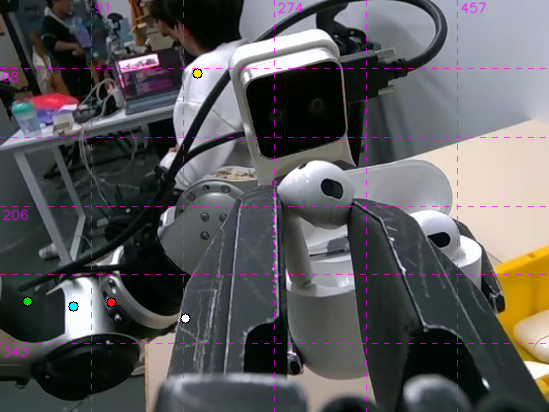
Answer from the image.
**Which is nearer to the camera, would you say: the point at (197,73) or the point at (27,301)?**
the point at (27,301)

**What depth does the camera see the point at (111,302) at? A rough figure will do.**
299 mm

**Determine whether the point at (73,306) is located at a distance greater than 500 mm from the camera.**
nope

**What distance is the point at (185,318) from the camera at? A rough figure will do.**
62 mm

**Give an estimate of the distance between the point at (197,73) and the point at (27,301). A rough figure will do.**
919 mm

